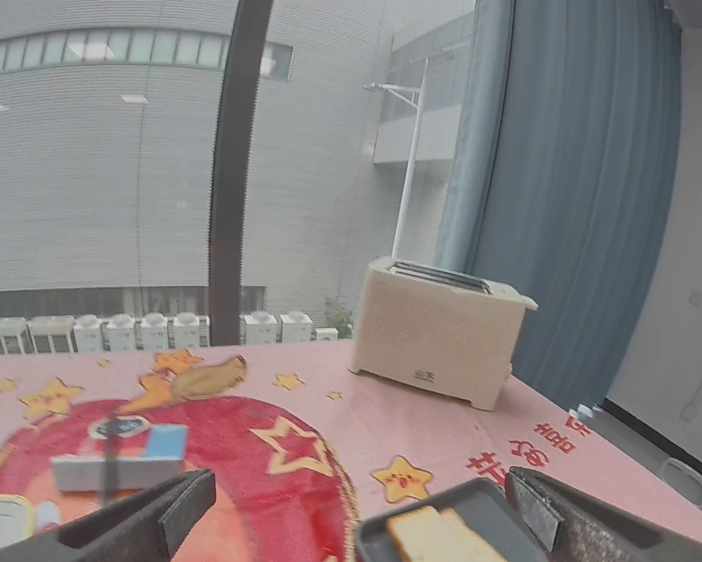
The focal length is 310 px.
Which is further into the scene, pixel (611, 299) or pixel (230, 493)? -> pixel (611, 299)
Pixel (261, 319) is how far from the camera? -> ~0.800 m
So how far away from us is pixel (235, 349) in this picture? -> ~0.475 m
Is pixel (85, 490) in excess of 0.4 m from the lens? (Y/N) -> N
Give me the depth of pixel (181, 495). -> ~0.071 m
